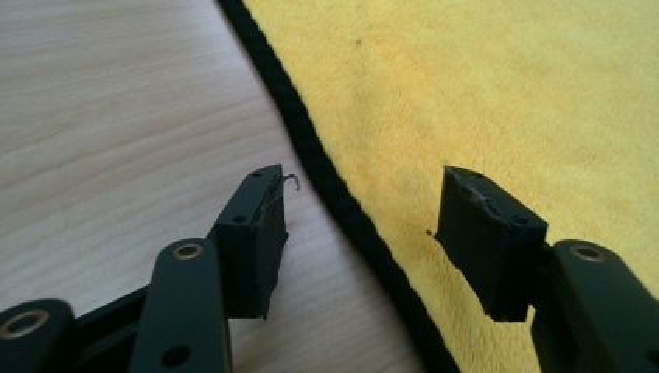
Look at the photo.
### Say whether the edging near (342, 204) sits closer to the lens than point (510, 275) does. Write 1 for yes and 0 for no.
0

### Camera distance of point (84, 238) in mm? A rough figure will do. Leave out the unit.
104

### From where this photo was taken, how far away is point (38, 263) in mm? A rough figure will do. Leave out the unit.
99

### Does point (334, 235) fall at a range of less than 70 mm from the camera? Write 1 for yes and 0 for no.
0

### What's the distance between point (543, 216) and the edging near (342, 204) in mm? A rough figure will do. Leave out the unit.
78

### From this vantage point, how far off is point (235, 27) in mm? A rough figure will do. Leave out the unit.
156

